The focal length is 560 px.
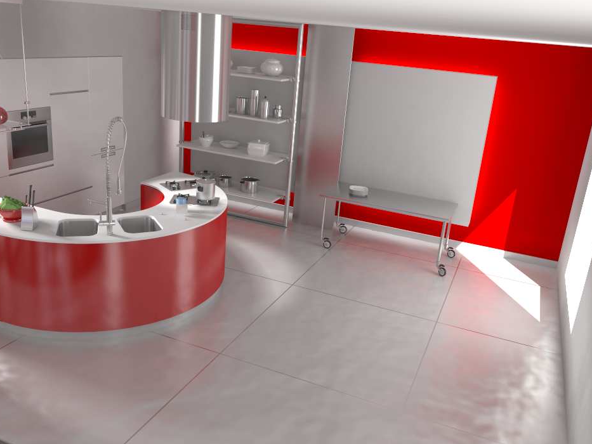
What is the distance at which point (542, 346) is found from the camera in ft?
16.7

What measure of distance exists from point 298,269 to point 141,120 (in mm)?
3158

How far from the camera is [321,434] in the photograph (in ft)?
12.4

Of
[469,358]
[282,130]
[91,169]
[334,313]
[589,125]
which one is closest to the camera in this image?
[469,358]

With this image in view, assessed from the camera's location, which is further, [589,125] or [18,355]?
[589,125]

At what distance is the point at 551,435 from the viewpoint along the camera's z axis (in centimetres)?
395

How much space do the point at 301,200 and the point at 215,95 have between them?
9.01ft

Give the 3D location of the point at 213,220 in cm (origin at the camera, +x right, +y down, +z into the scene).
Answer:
(-74, -1, 504)

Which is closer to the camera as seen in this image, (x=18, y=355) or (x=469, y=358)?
(x=18, y=355)

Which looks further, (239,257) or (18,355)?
(239,257)

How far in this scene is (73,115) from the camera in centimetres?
645

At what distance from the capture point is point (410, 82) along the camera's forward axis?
672cm

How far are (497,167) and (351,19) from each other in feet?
16.8

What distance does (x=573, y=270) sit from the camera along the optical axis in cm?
592

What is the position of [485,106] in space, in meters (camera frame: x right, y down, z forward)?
(2.18, -1.33, 6.47)

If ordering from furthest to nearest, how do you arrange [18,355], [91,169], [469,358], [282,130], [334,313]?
[282,130] > [91,169] > [334,313] > [469,358] > [18,355]

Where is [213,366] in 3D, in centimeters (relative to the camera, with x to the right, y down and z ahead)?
(-64, 113, 440)

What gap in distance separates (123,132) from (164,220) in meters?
2.94

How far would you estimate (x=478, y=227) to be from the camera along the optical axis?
7.18 metres

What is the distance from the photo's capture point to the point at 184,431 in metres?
3.68

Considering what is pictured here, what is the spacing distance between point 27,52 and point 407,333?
4673 millimetres

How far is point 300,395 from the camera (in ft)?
13.6

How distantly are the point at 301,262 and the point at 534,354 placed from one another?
2.62 metres
